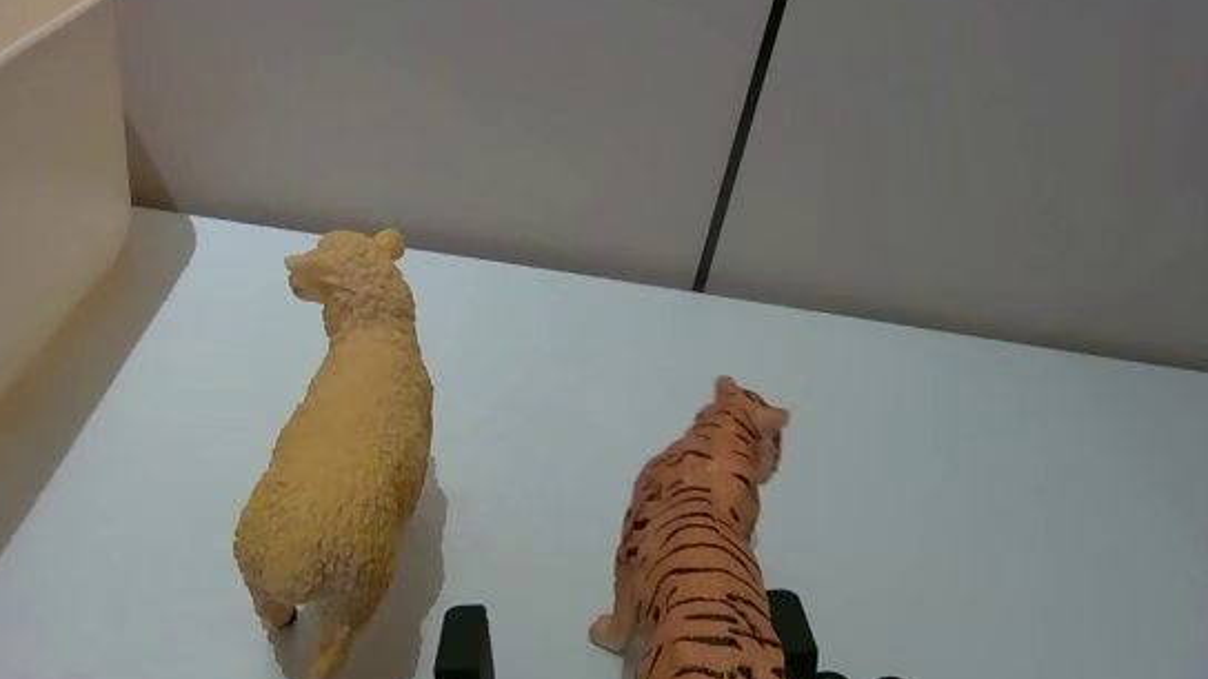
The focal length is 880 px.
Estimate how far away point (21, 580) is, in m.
0.180
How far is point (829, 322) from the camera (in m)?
0.322
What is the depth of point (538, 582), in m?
0.211
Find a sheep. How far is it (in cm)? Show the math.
Position in the image: (338, 469)
Opposite edges: (267, 467), (420, 495)
Size in the image = √((420 - 267)² + (495 - 467)²) = 156 px
True size ≈ 2.7 cm
Depth = focal length · true size / size in the image = 880 · 2.7 / 156 = 15.2 cm
